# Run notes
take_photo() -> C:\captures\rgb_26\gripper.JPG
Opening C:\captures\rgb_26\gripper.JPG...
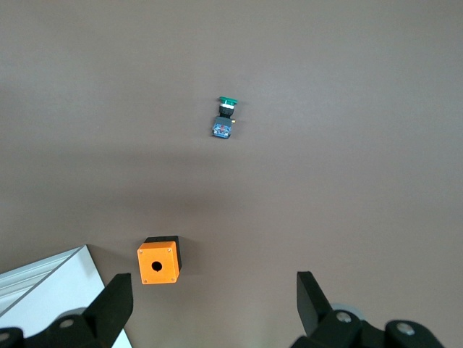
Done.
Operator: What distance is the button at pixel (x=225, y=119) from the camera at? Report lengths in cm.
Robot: Along the camera's viewing axis, the button at pixel (x=225, y=119) is 54.9 centimetres out.
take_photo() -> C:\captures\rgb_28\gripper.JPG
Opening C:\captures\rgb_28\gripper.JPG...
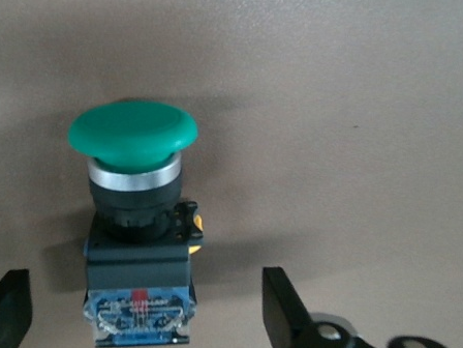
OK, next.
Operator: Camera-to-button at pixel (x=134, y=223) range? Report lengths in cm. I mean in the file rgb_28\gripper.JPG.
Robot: Seen from the camera, the button at pixel (x=134, y=223) lies at a depth of 12.3 centimetres.
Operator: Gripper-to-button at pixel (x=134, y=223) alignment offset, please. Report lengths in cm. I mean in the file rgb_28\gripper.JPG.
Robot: The lateral and vertical move bringing the gripper in line with the button at pixel (x=134, y=223) is 0.1 centimetres to the left and 3.6 centimetres up.
